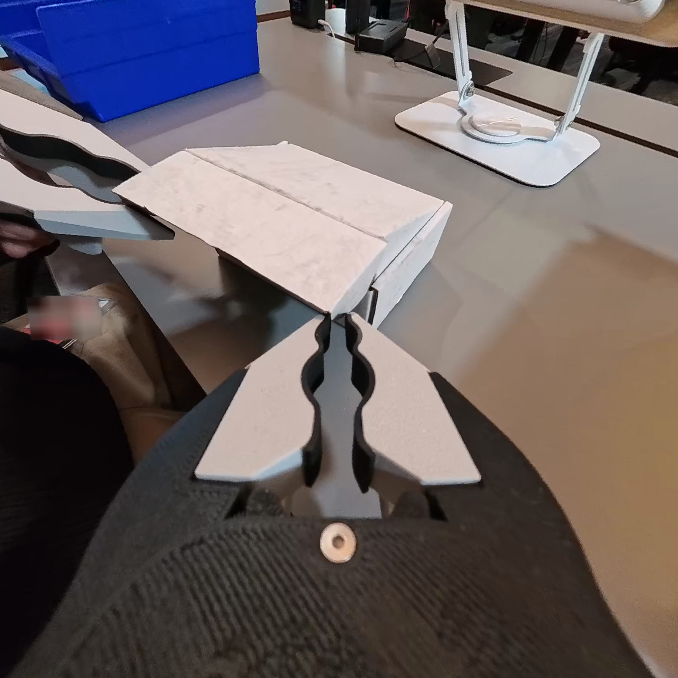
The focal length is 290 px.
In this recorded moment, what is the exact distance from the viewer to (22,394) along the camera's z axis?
194mm

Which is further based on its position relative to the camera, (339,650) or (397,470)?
(397,470)

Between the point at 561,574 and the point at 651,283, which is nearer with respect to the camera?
the point at 561,574

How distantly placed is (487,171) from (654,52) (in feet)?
7.014

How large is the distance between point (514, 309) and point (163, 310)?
0.270 meters

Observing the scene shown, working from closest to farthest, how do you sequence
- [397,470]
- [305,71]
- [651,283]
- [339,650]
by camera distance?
[339,650], [397,470], [651,283], [305,71]

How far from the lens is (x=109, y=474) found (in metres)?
0.202

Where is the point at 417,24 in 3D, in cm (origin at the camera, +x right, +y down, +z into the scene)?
(48.9, -194.8, 180.9)

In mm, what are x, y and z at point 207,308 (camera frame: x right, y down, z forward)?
(-100, -24, 224)

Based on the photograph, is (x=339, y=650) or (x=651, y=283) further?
(x=651, y=283)

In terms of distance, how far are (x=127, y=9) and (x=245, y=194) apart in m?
0.385

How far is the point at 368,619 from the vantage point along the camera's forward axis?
0.042 meters

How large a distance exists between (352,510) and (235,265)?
0.203 metres

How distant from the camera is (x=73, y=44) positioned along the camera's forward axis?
1.045 feet

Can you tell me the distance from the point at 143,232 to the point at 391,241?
152 mm

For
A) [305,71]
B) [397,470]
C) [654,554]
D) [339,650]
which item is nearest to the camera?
[339,650]

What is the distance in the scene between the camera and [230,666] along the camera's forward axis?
3.8 cm

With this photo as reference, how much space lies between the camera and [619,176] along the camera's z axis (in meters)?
0.333

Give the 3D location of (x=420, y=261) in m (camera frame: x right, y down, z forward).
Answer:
(0.060, -0.058, 0.217)

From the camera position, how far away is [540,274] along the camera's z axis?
249 mm

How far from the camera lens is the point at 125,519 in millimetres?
56

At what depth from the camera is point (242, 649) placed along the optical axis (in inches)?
1.54

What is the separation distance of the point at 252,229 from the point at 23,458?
0.188m
